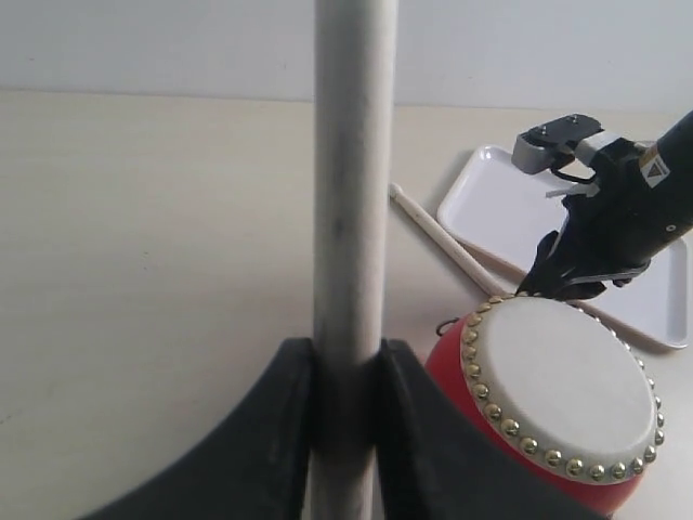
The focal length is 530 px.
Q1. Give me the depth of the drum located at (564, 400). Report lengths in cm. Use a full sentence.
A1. Relative to the camera, the drum located at (564, 400) sits at a depth of 29.1 centimetres.

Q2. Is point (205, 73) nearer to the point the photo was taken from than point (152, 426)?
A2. nope

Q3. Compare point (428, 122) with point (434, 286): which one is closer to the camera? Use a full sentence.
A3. The nearer to the camera, of point (428, 122) and point (434, 286), is point (434, 286).

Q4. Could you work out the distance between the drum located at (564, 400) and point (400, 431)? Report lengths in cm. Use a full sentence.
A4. The straight-line distance between the drum located at (564, 400) and point (400, 431) is 24.2 centimetres.

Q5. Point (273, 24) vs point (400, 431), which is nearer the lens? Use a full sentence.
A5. Between point (273, 24) and point (400, 431), the lens is nearest to point (400, 431).

